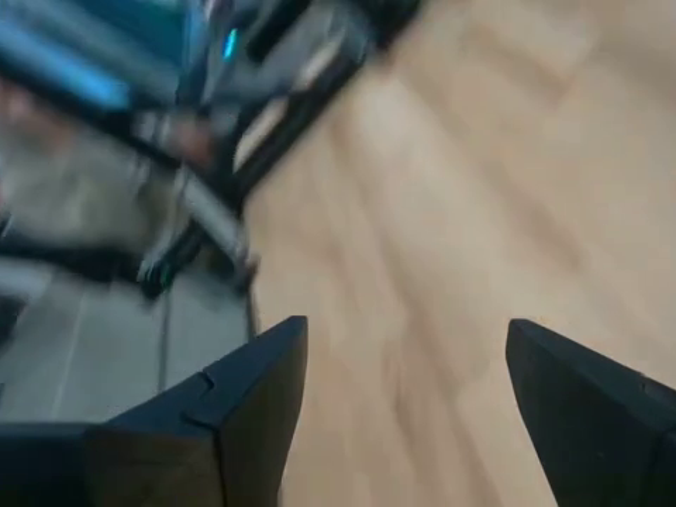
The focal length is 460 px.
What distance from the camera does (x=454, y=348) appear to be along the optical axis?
0.349 meters

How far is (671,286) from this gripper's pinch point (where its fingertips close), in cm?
23.2

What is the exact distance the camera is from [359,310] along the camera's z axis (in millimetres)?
448

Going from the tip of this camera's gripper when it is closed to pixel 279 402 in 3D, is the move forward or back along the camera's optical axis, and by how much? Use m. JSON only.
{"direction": "back", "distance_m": 0.023}

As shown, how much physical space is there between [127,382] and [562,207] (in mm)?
3126

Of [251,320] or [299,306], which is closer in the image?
[299,306]

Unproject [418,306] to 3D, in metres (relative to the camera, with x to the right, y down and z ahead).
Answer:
(0.071, 0.046, 0.395)

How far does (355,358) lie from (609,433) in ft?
1.204

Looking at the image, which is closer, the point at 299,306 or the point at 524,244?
the point at 524,244

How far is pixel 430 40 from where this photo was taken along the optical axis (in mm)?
566

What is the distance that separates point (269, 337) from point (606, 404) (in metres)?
0.061

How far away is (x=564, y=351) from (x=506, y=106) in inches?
15.31

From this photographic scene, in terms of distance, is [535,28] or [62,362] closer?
[535,28]

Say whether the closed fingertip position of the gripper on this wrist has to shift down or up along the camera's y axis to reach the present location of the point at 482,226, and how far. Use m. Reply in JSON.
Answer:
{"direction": "up", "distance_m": 0.042}

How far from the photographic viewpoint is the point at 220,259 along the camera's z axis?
75.6 centimetres

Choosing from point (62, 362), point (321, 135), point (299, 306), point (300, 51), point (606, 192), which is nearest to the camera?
point (606, 192)

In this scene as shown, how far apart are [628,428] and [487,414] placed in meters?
0.267

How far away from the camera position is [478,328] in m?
0.342

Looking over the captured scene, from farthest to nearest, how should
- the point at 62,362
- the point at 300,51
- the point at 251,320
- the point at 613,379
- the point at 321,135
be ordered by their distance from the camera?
the point at 62,362 → the point at 300,51 → the point at 321,135 → the point at 251,320 → the point at 613,379

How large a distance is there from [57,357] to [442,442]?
4699mm

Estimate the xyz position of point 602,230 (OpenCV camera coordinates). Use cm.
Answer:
(18.2, -1.6, 30.1)

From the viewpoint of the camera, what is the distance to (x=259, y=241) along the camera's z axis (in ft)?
2.188

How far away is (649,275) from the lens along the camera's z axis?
267 mm

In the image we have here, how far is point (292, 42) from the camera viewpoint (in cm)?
96.5

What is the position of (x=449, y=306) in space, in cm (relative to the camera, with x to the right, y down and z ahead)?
(9.2, 4.4, 37.0)

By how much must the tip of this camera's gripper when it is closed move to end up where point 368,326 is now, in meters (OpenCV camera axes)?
(0.010, 0.049, 0.323)

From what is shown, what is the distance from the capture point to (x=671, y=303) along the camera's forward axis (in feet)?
0.826
